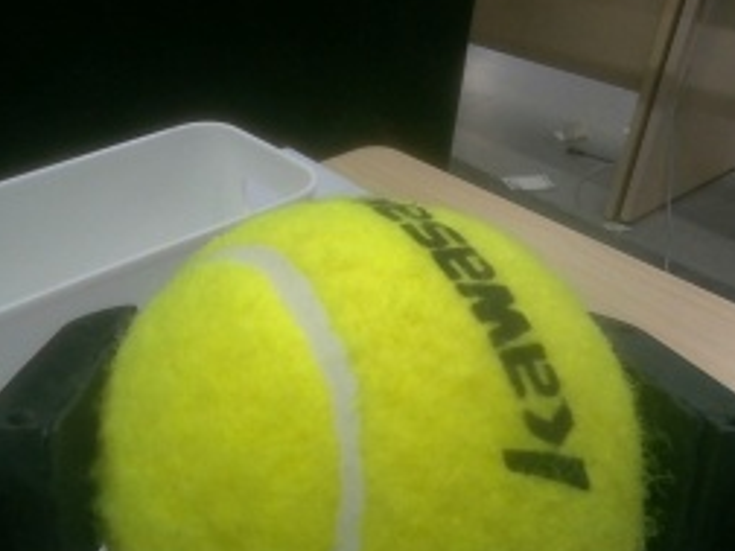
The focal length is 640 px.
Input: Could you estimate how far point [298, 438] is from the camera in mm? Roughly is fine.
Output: 56 millimetres
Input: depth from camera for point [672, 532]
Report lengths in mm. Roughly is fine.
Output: 74 millimetres
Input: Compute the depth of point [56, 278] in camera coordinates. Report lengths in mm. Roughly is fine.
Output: 291 millimetres
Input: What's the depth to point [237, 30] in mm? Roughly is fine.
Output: 1190 millimetres
